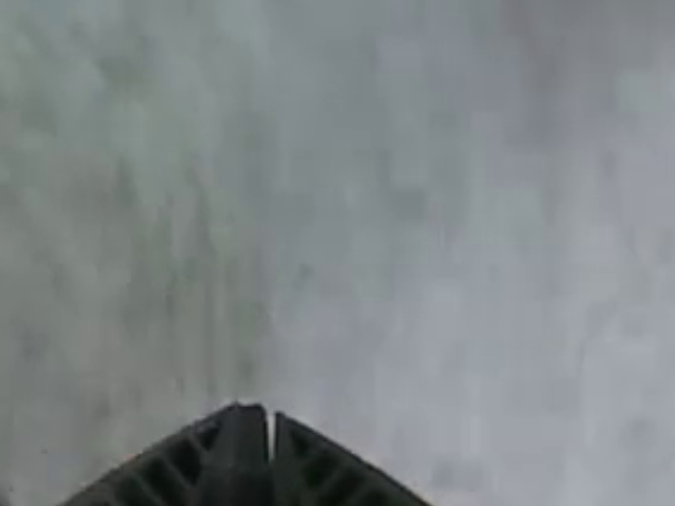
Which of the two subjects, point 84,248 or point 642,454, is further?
point 642,454

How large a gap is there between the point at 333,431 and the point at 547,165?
0.066 meters

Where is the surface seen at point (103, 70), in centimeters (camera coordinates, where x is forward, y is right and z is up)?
(18.4, -4.0, 3.1)

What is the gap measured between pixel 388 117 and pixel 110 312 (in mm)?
62

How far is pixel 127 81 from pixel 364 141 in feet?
0.141

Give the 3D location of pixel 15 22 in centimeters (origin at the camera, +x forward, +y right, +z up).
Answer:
(18.0, -5.4, 3.9)

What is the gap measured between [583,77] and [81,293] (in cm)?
9.9

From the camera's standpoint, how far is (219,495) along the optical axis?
0.118 metres

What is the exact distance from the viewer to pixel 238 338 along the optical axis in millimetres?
203

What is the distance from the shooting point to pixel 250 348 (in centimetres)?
20.3

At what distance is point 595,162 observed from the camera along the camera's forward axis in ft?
0.652

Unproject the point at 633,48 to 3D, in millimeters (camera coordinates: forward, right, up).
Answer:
(192, 53, 37)

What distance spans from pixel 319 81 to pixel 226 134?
0.019 m

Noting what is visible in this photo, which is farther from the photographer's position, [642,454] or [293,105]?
[642,454]

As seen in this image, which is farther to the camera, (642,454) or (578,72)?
(642,454)

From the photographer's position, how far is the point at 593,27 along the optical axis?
0.624 feet

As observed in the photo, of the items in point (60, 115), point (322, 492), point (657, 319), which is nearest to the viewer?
point (322, 492)

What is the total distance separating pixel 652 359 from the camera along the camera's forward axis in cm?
21.4

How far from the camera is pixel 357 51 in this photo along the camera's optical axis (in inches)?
7.36

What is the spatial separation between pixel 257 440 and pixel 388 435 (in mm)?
86

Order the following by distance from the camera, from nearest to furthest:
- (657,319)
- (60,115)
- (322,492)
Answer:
(322,492)
(60,115)
(657,319)

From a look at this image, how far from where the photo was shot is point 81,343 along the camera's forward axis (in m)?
0.199

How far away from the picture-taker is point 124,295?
19.7 cm
